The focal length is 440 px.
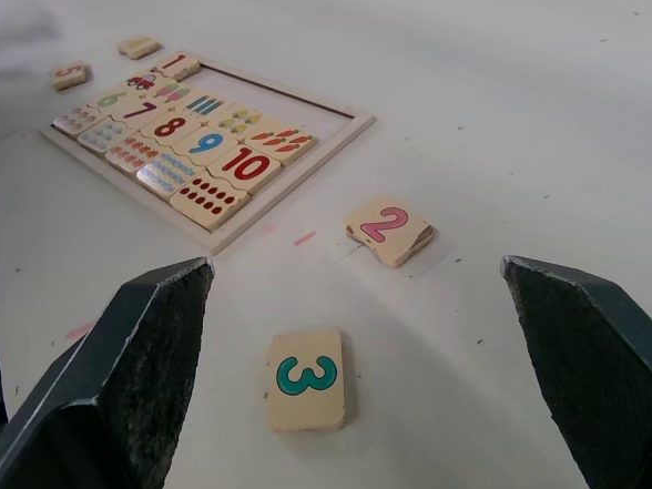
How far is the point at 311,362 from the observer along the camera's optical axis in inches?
6.20

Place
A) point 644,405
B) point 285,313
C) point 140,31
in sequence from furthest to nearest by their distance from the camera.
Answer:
point 140,31 → point 285,313 → point 644,405

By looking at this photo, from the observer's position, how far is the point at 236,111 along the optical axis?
0.280 metres

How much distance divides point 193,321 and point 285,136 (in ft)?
0.599

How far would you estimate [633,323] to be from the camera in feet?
0.223

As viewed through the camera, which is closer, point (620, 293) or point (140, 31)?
point (620, 293)

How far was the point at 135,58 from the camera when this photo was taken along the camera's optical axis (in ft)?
1.202

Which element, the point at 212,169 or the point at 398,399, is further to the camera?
the point at 212,169

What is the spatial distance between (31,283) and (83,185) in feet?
0.232

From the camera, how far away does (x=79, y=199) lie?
9.63 inches

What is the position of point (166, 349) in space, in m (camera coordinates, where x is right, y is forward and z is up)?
(-0.027, 0.074, -0.018)

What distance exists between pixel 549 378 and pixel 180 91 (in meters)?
0.298

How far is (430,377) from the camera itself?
0.153m

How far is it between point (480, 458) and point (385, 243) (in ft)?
0.300

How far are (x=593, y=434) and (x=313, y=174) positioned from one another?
18.2 cm

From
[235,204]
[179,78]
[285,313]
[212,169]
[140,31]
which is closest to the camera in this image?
[285,313]

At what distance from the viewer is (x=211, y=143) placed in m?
0.259

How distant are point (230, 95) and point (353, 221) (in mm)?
155

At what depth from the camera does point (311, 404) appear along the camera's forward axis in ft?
0.483

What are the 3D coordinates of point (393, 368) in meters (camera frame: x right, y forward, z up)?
(0.024, 0.156, -0.044)

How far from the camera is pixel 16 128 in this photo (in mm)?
311

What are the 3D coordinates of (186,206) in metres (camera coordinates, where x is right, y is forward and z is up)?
(-0.072, 0.223, 0.019)

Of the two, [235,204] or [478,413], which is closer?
[478,413]
